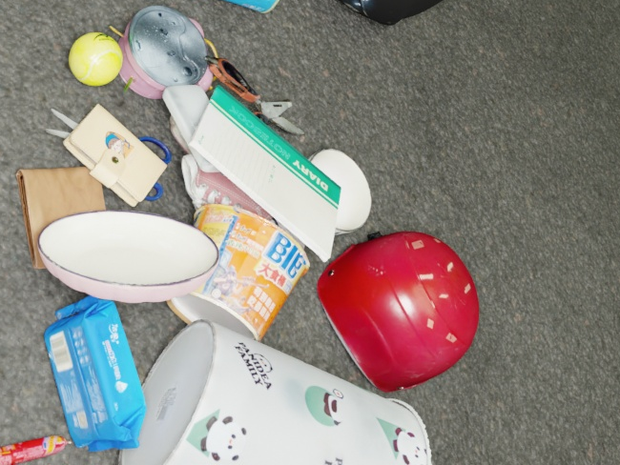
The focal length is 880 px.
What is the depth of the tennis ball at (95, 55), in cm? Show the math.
Edges: (68, 59), (122, 59)
Real size across the line of sight: about 6.7 cm
Apparent size = 122 - 68 = 54 px
Distance from the camera = focal length * real size / apparent size = 880 * 6.7 / 54 = 109.2 cm
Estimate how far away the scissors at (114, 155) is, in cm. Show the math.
Edges: (51, 110), (149, 194)
Real size across the line of sight: about 15.6 cm
Apparent size = sqrt((149 - 51)^2 + (194 - 110)^2) = 129 px
Distance from the camera = focal length * real size / apparent size = 880 * 15.6 / 129 = 106.4 cm
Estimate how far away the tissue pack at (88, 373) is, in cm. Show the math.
Edges: (80, 300), (120, 449)
Real size across the line of sight: about 16.0 cm
Apparent size = sqrt((120 - 80)^2 + (449 - 300)^2) = 154 px
Distance from the camera = focal length * real size / apparent size = 880 * 16.0 / 154 = 91.4 cm
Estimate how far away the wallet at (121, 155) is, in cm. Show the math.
Edges: (77, 124), (151, 189)
Real size across the line of sight: about 11.7 cm
Apparent size = sqrt((151 - 77)^2 + (189 - 124)^2) = 98 px
Distance from the camera = focal length * real size / apparent size = 880 * 11.7 / 98 = 105.1 cm
